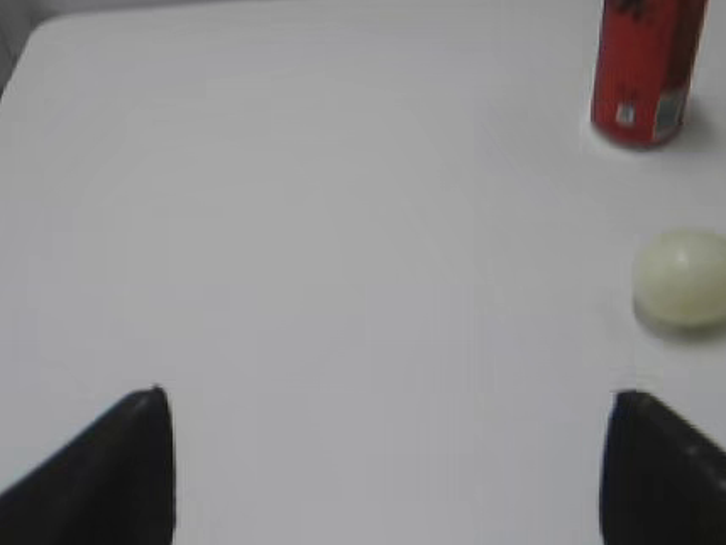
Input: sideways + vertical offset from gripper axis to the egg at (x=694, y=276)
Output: In the gripper's frame, pointing the fingers straight at the egg at (x=694, y=276) calls for a shift of 151 millimeters to the right and 86 millimeters down.
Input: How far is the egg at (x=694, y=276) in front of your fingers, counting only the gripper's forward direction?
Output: The approach-axis offset between the TCP and the egg at (x=694, y=276) is 267 millimeters.
